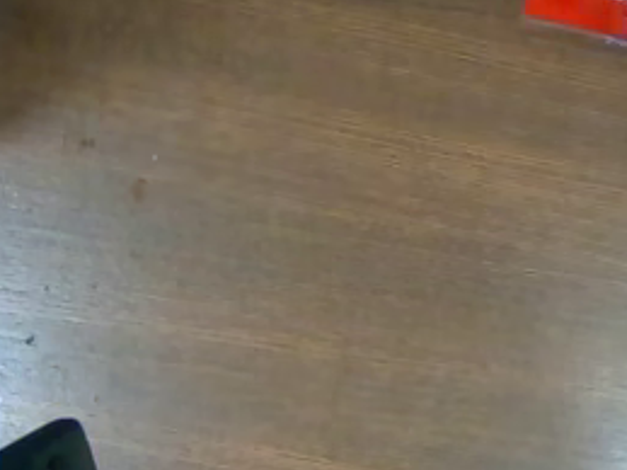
- Please report the distance between the lens and the point at column 187, row 439. A rough figure will do.
- 42 cm
- From the camera, how far is the point at column 231, row 102? A rough figure will do.
- 38 cm
- How far does the point at column 618, row 165 lie from the point of view of this shot? A rough figure will do.
- 36 cm
